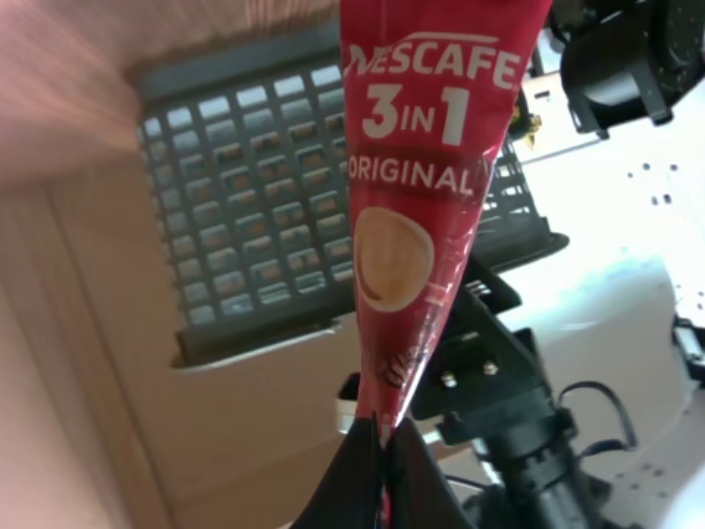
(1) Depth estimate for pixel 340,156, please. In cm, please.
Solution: Looks like 45.3 cm.
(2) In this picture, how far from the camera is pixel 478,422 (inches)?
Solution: Roughly 9.3 in.
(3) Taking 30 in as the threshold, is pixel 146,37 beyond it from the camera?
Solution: no
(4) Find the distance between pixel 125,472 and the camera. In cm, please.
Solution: 87.1 cm or so.
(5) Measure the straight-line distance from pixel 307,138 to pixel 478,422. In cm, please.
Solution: Straight line: 31.1 cm.
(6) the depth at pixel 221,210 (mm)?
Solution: Depth: 454 mm.
